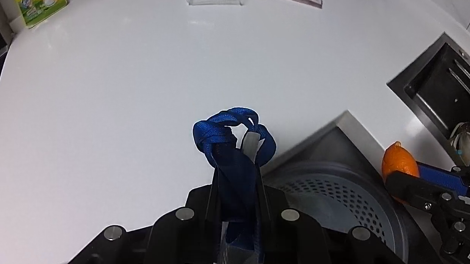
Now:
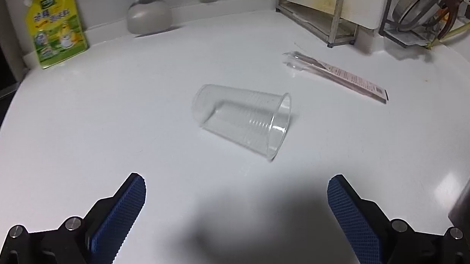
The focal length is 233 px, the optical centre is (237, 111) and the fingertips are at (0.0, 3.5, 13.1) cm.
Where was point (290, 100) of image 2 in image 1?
[240, 16]
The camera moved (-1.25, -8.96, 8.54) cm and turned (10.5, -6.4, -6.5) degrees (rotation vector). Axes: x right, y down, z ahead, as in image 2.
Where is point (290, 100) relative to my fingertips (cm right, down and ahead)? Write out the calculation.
Match in image 1: (240, 16)
Lens distortion: too large to triangulate
Depth ~ 31.4 cm
Right of the camera ~ 7.3 cm
Down from the camera ~ -1.5 cm
From the fingertips = (right, down, depth) - fingertips = (7.3, -1.5, 31.4) - (0.0, 3.5, 13.1) = (7.3, -5.0, 18.3) cm
Between the fingers? no
